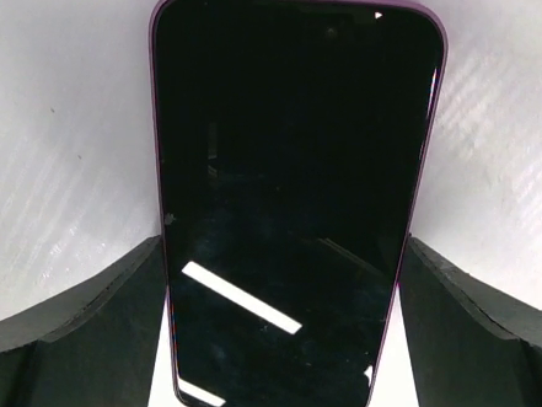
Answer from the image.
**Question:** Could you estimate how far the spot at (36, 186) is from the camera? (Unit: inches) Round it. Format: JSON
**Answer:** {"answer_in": 5}

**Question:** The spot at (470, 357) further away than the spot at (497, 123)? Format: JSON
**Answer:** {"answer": false}

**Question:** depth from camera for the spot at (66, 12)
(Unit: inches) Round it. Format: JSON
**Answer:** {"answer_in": 5}

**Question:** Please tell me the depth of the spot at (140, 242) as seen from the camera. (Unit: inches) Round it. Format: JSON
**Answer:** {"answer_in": 6}

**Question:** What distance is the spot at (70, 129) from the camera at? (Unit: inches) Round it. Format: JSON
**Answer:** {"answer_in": 5}

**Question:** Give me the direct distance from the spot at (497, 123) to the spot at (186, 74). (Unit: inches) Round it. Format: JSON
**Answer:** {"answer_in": 3}

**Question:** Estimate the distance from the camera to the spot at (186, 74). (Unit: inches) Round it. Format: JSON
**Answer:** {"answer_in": 5}

